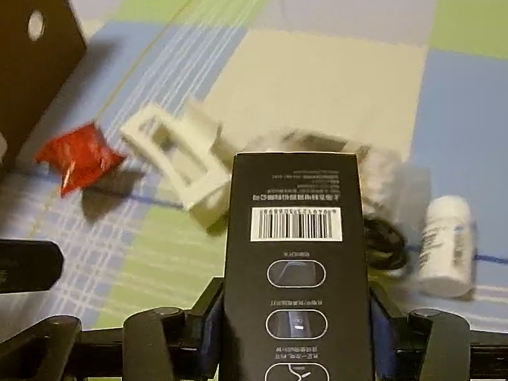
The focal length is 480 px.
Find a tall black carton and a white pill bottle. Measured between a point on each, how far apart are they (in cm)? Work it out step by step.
Tall black carton: pixel (299, 284), depth: about 12.2 cm
White pill bottle: pixel (449, 246), depth: about 22.7 cm
Offset across the image: about 7.6 cm
Depth offset = 22.7 - 12.2 = 10.5 cm
Straight-line distance = sqrt(offset across the image^2 + depth offset^2) = sqrt(7.6^2 + 10.5^2) = 13.0 cm
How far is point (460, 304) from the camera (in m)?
0.234
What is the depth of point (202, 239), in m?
0.270
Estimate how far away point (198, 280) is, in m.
0.254
